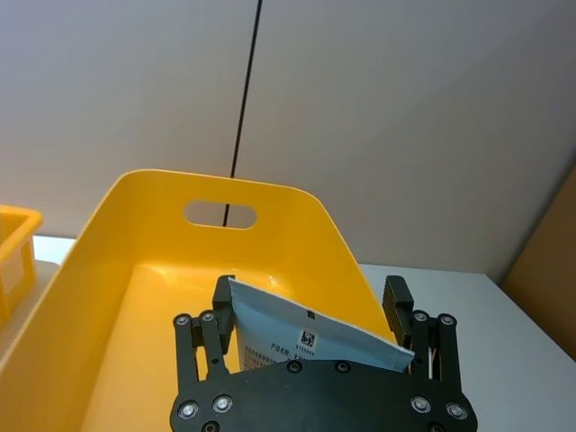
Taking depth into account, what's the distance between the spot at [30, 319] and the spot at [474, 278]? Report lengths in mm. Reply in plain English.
I'd say 557 mm.
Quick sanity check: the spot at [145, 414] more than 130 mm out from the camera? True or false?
True
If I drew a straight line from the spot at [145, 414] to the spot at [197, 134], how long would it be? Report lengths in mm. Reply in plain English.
Somewhere around 269 mm.
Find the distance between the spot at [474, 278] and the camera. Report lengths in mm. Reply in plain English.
It's about 542 mm away.
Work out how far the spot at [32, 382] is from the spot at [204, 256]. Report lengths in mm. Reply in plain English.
Around 240 mm.
